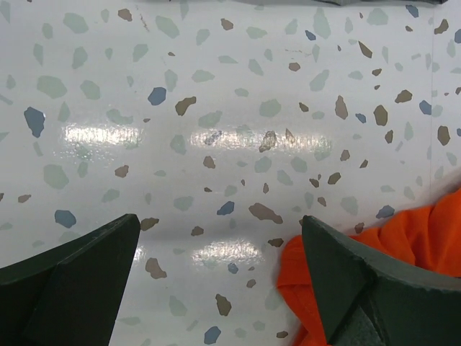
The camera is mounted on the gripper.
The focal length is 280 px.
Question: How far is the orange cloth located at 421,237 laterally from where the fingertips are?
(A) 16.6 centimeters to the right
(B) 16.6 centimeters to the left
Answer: (A) 16.6 centimeters to the right

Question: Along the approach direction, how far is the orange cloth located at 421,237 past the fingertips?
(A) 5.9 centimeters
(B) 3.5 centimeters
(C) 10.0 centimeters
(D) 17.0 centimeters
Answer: (B) 3.5 centimeters

